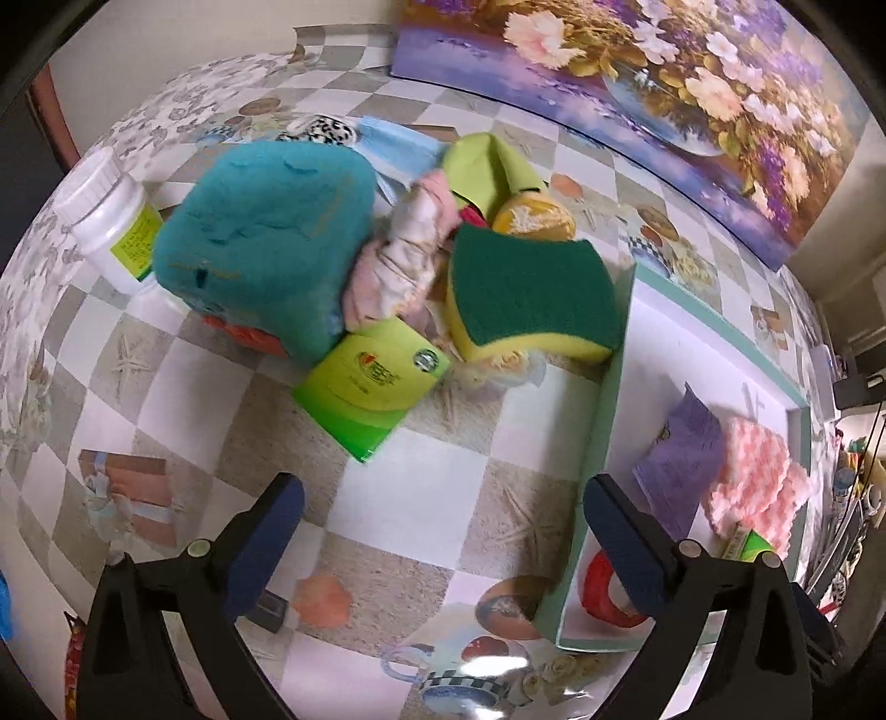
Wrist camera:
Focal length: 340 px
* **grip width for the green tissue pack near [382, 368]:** 6.2 centimetres
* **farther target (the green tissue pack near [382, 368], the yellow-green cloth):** The yellow-green cloth
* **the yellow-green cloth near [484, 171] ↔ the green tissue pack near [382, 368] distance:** 14.3 centimetres
